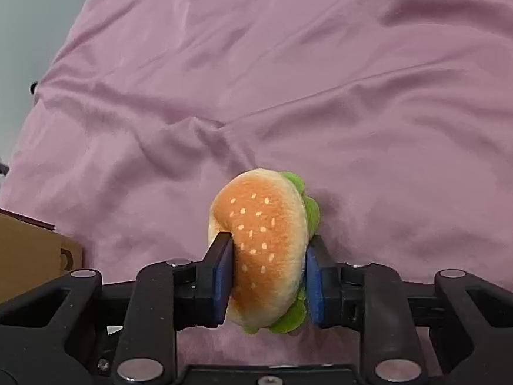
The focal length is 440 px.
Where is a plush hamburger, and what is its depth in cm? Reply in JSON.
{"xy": [266, 211], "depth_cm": 13.4}
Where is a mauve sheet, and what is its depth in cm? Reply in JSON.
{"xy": [492, 80], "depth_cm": 17.1}
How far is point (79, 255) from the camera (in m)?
0.270
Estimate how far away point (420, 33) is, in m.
0.202
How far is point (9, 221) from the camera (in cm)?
22.9
